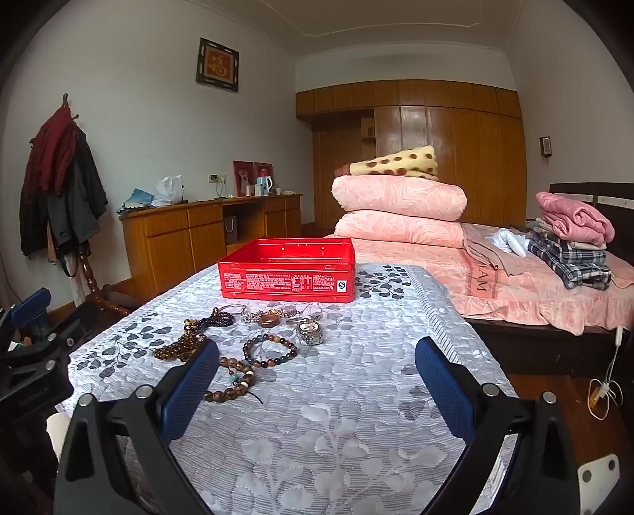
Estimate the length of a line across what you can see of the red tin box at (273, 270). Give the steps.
True size ≈ 24.0 cm
Edge pixels: (218, 270), (355, 270)
Size in pixels = 355 - 218 = 137 px
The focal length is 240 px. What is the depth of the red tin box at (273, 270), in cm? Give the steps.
Distance from the camera = focal length · true size / size in pixels = 240 · 24.0 / 137 = 42.0 cm
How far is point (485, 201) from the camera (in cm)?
274.1
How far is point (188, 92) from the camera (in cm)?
174.8
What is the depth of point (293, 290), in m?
0.412
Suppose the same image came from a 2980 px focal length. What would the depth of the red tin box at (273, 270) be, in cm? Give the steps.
Distance from the camera = focal length · true size / size in pixels = 2980 · 24.0 / 137 = 522.0 cm
